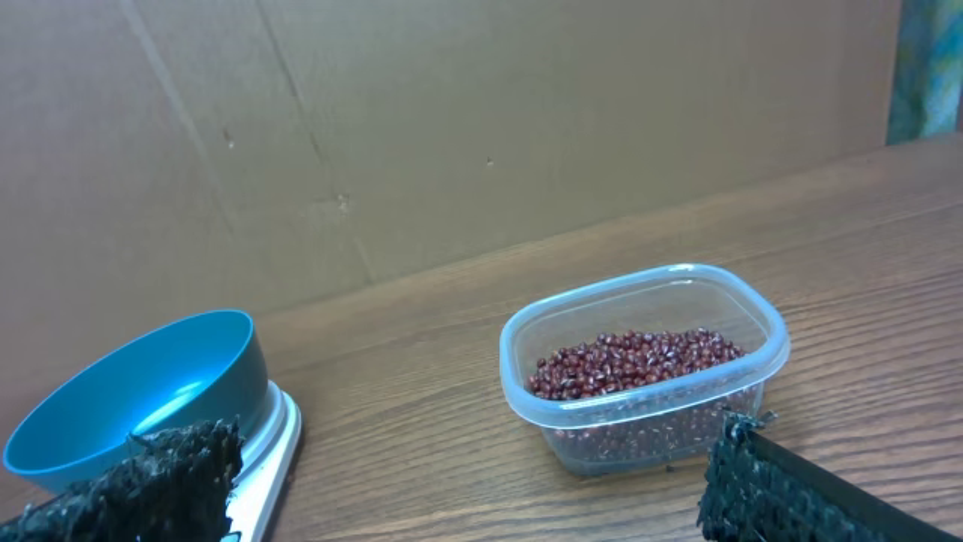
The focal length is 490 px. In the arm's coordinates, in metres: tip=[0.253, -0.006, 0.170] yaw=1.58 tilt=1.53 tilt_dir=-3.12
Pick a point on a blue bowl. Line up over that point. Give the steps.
Blue bowl: pixel (185, 377)
Going straight down, the gripper lands: below the image
Offset right in the image ≈ -0.306 m
Offset up in the image ≈ 0.267 m
Image right, in the arm's axes = (cos(yaw), sin(yaw)) = (cos(1.58), sin(1.58)) = (-0.009, 1.000)
Image up, in the arm's axes = (-sin(yaw), cos(yaw)) = (-1.000, -0.009)
Move = offset right * image right + offset up * image up = -0.306 * (-0.009, 1.000) + 0.267 * (-1.000, -0.009) = (-0.264, -0.308) m
New position = tip + move = (0.253, -0.006) + (-0.264, -0.308) = (-0.011, -0.314) m
Distance to move = sqrt((-0.264)^2 + (-0.308)^2) = 0.406 m
Lined up to begin with (within 0.02 m)? 0.406 >= 0.02, so no
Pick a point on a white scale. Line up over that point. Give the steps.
White scale: pixel (268, 449)
Going straight down, the gripper lands: below the image
Offset right in the image ≈ -0.206 m
Offset up in the image ≈ 0.190 m
Image right, in the arm's axes = (cos(yaw), sin(yaw)) = (cos(1.58), sin(1.58)) = (-0.009, 1.000)
Image up, in the arm's axes = (-sin(yaw), cos(yaw)) = (-1.000, -0.009)
Move = offset right * image right + offset up * image up = -0.206 * (-0.009, 1.000) + 0.190 * (-1.000, -0.009) = (-0.188, -0.208) m
New position = tip + move = (0.253, -0.006) + (-0.188, -0.208) = (0.065, -0.214) m
Distance to move = sqrt((-0.188)^2 + (-0.208)^2) = 0.280 m
Lined up to begin with (within 0.02 m)? 0.280 >= 0.02, so no
